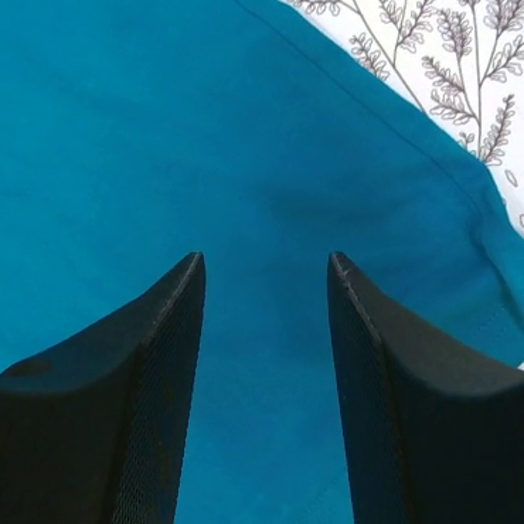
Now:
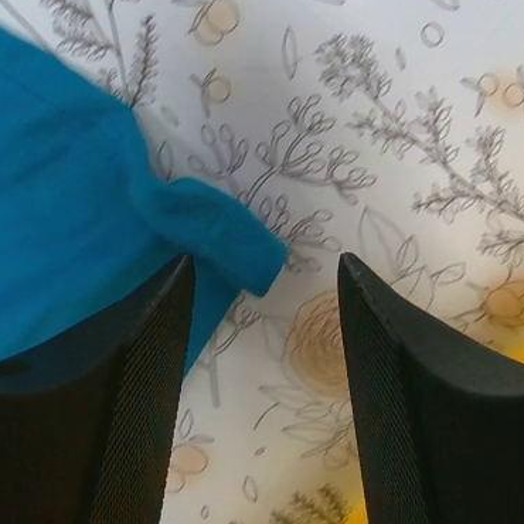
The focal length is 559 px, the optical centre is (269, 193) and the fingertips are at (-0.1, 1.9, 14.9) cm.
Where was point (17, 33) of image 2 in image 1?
[404, 95]
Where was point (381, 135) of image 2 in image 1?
out of view
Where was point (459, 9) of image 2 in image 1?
out of view
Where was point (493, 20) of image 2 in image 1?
out of view
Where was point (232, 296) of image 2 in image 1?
out of view
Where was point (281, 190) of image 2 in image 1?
out of view
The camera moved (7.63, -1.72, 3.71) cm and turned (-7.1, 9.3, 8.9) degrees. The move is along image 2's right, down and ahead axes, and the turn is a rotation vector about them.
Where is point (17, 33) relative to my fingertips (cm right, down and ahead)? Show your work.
Match in image 1: (404, 95)
Lens distortion: small
With the camera's turn undone = (404, 95) rotated by (7.1, -9.3, -8.9) degrees = (292, 12)
Parallax in x = 292 - 17 = 275 px
Pixels from centre = 292 - 269 = 23 px
Depth = (focal length · move right - pixels from centre · move ahead) / parallax = (559 · 7.63 - 23 · 3.71) / 275 = (4265.17 - 85.33) / 275 = 4179.84 / 275 = 15.2 cm
Right of the camera = (x - centre x) · depth / focal length = (17 - 269) · 15.2 / 559 = -6.9 cm
Down from the camera = (y - centre y) · depth / focal length = (33 - 193) · 15.2 / 559 = -4.4 cm
Offset = (right, down, depth) - fingertips = (-6.9, -4.4, 15.2) - (-0.1, 1.9, 14.9) = (-6.8, -6.3, 0.3) cm
Between the fingers? no
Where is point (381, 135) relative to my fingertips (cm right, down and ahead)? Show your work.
Match in image 1: out of view, so can't triangulate
Estimated depth ≈ 16.6 cm
Right of the camera = (x - centre x) · depth / focal length = (381 - 269) · 16.6 / 559 = 3.3 cm
Down from the camera = (y - centre y) · depth / focal length = (135 - 193) · 16.6 / 559 = -1.7 cm
Offset = (right, down, depth) - fingertips = (3.3, -1.7, 16.6) - (-0.1, 1.9, 14.9) = (3.4, -3.6, 1.7) cm
Between the fingers? no
